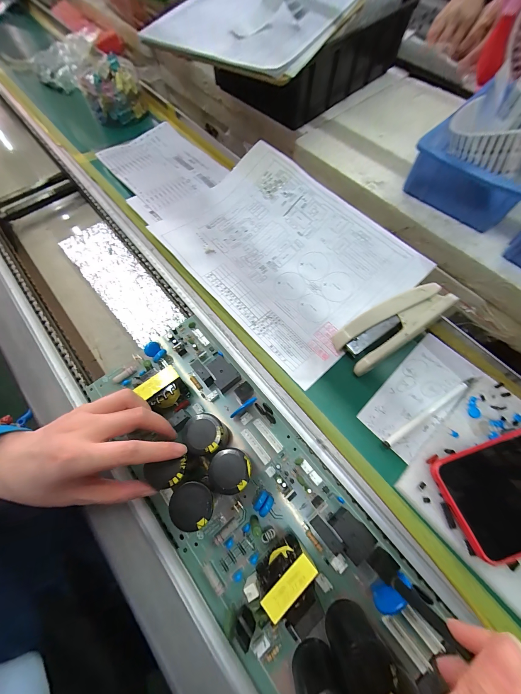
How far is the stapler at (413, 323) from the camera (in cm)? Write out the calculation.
Opposite edges: (353, 370), (456, 296)
Actual span across the line of sight ≈ 13.5 cm
Span in the image = √((456 − 353)² + (370 − 296)²) = 127 px
Focal length ≈ 260 px
Depth = focal length × actual span ÷ span in the image = 260 × 13.5 ÷ 127 = 27.6 cm
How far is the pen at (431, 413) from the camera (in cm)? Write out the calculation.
Opposite edges: (385, 444), (473, 378)
Actual span across the line of sight ≈ 11.2 cm
Span in the image = √((473 − 385)² + (444 − 378)²) = 110 px
Depth = focal length × actual span ÷ span in the image = 260 × 11.2 ÷ 110 = 26.5 cm
